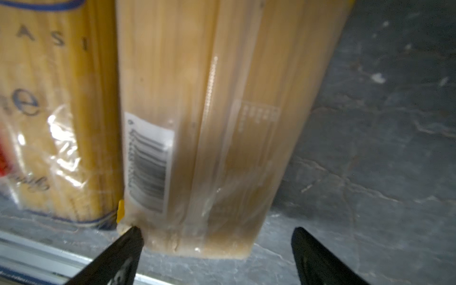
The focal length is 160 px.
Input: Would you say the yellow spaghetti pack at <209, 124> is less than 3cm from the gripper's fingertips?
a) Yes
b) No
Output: b) No
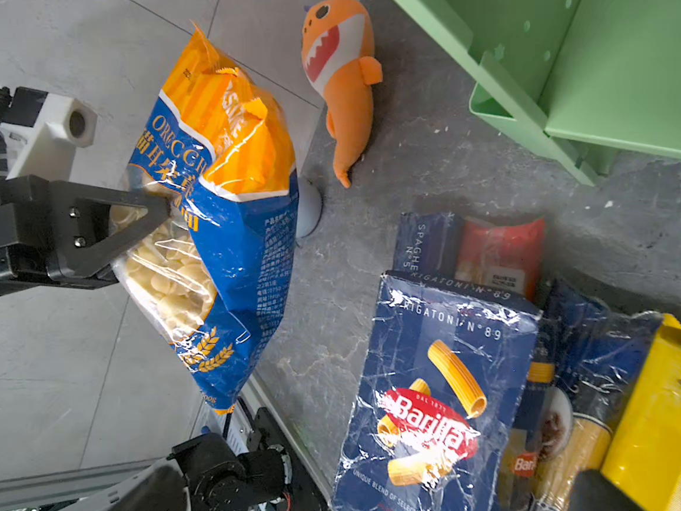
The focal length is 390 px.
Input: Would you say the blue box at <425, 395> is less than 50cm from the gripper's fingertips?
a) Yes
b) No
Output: a) Yes
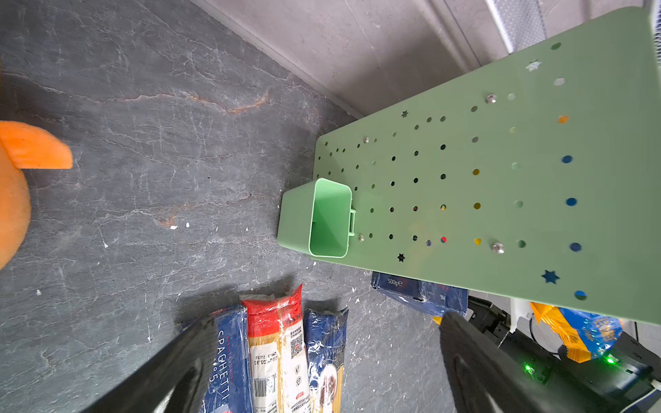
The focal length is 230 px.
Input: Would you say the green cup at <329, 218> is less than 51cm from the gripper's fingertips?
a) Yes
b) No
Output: a) Yes
